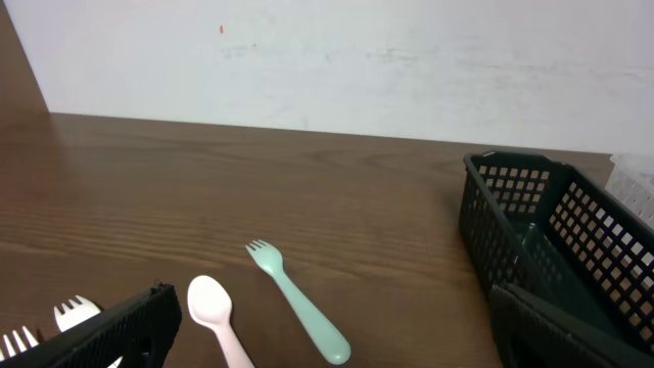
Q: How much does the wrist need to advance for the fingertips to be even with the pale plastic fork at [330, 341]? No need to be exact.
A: 4 inches
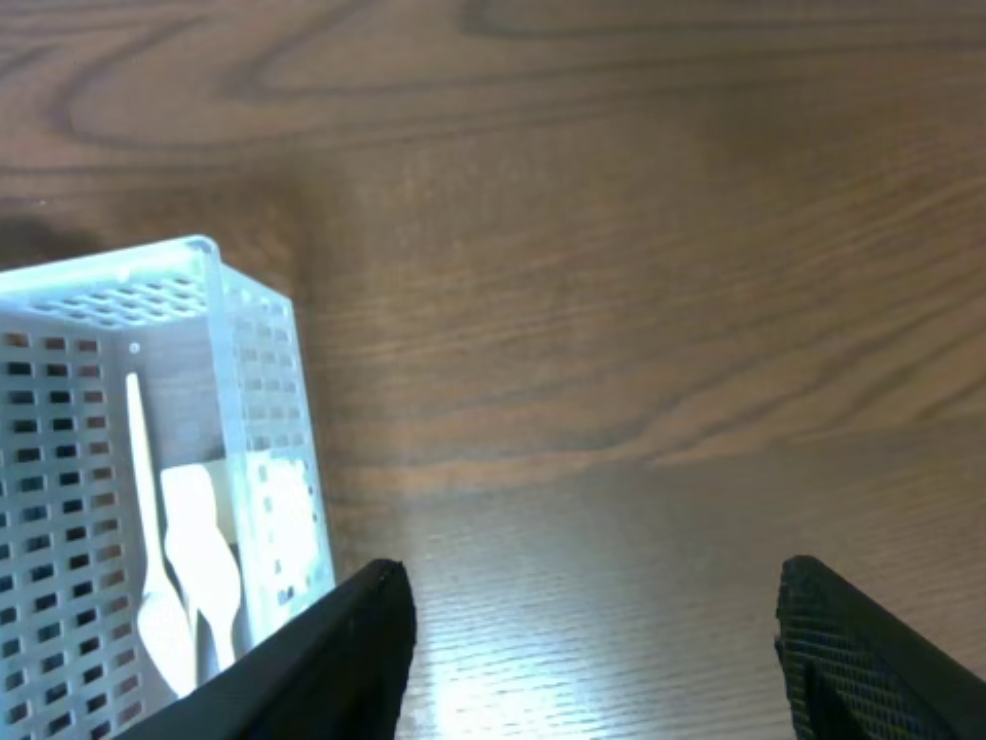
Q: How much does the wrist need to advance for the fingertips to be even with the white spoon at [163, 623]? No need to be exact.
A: 7 inches
